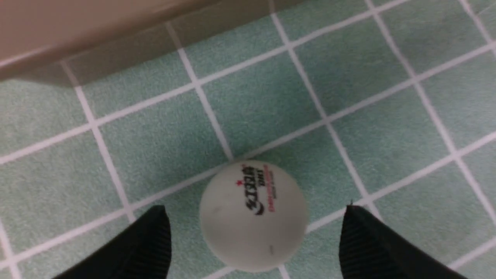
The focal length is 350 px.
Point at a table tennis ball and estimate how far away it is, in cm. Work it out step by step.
Location: (254, 211)
Opposite edges: (201, 200), (304, 232)
Span in pixels = √((304 - 201)² + (232 - 200)²) = 108 px
Real span ≈ 3.8 cm
Depth = focal length · real span / span in pixels = 350 · 3.8 / 108 = 12.3 cm
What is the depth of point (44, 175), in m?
0.148
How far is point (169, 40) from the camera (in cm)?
13.4
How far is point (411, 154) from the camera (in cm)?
16.7
